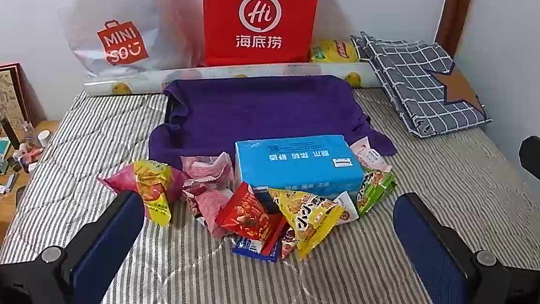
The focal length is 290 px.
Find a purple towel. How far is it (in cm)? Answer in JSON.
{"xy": [211, 114], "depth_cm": 52.7}
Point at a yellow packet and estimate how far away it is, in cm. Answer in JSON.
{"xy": [311, 216], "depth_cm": 28.0}
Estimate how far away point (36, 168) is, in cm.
37.0
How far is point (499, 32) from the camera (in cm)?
57.4
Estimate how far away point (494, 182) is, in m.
0.413
